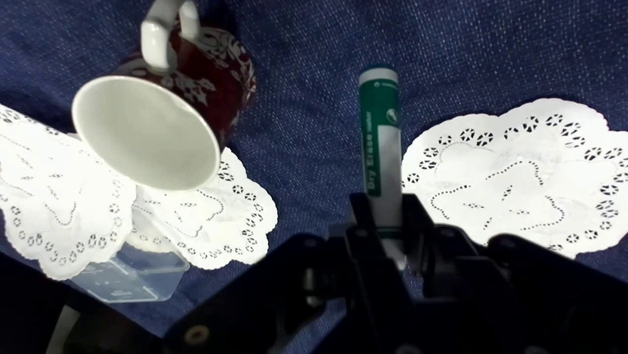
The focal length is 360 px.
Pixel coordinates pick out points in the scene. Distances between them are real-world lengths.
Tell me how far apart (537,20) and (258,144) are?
0.237 m

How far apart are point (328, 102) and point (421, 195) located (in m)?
0.141

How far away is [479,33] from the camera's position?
0.810 feet

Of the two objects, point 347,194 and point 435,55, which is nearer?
point 435,55

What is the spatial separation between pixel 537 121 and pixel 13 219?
60.5 centimetres

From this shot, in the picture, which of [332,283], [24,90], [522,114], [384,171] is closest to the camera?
[332,283]

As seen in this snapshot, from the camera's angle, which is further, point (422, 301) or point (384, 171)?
point (384, 171)

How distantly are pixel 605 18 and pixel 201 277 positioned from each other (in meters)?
0.533

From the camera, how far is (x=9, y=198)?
17.82 inches

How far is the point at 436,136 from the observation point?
12.22 inches

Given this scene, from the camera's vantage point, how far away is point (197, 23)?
22.0cm

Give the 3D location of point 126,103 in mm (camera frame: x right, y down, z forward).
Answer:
(-133, -52, 252)

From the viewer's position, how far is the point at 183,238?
18.69 inches

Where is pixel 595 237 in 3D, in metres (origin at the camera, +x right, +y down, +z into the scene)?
(0.293, 0.063, 0.379)

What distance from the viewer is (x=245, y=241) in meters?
0.448

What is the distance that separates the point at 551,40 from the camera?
9.66 inches

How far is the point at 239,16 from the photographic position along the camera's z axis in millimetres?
257

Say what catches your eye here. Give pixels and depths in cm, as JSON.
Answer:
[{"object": "slim green-and-white dry-erase marker", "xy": [380, 123], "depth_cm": 16.4}]
